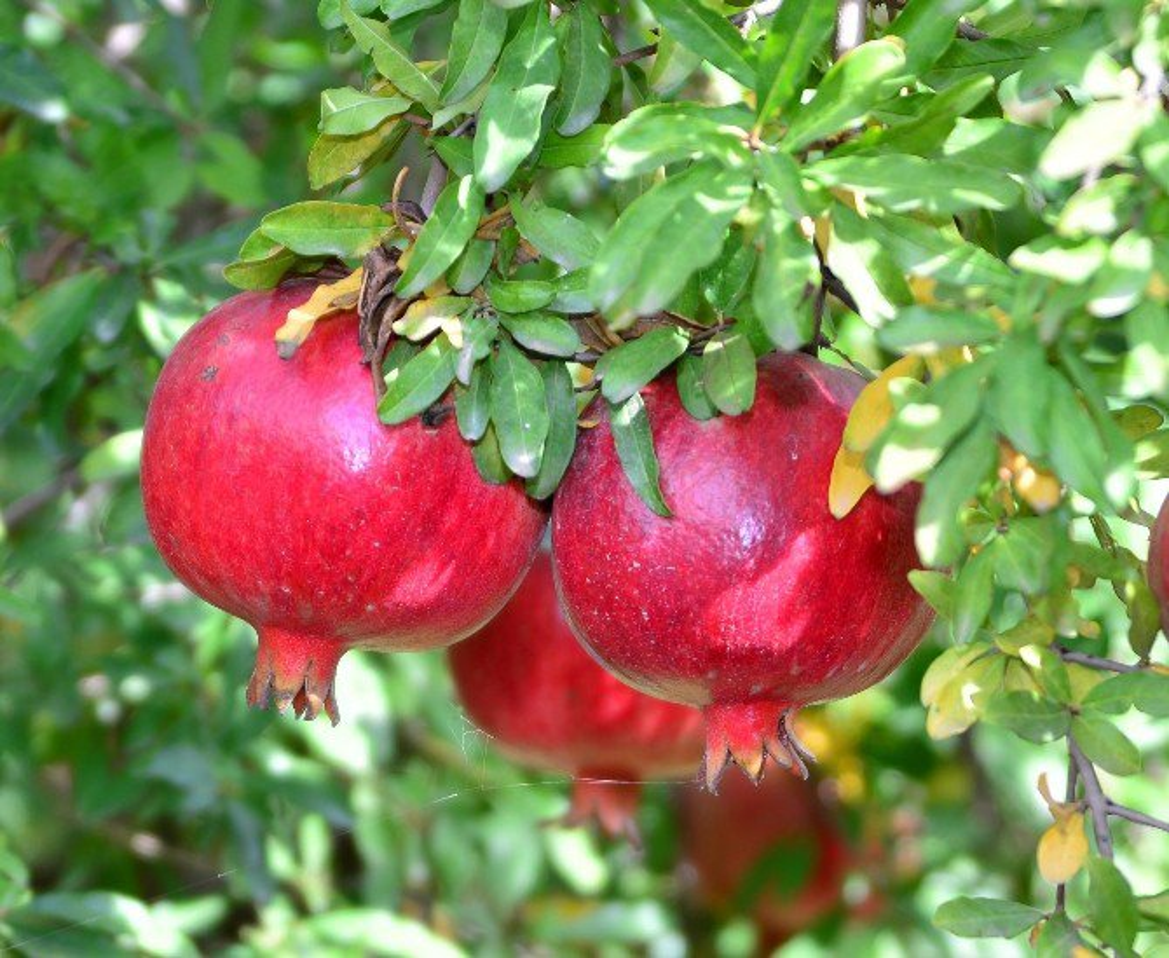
From the viewpoint of this photo, the green leaf @ column 918, row 182 is 0.575 m away.
The red pomegranate @ column 320, row 503 appears at a camera distance of 0.627 m.
The camera sees the thin twig @ column 1066, row 801 at a depth of 0.657 m.
Measured point to point, the red pomegranate @ column 320, row 503 and the green leaf @ column 918, row 182 are 0.158 m apart.
The Euclidean distance from the surface at column 449, row 421 to the cluster of fruit @ column 464, row 547 measures 0.031 m.
The pomegranate calyx @ column 752, row 740 lies at roughly 0.668 m from the camera.
In the real scene, the pomegranate calyx @ column 752, row 740 and the surface at column 719, row 140 are separated by 0.161 m, point to point.
The distance of the surface at column 1039, row 574 from the thin twig @ column 1066, row 801 is about 0.075 m.
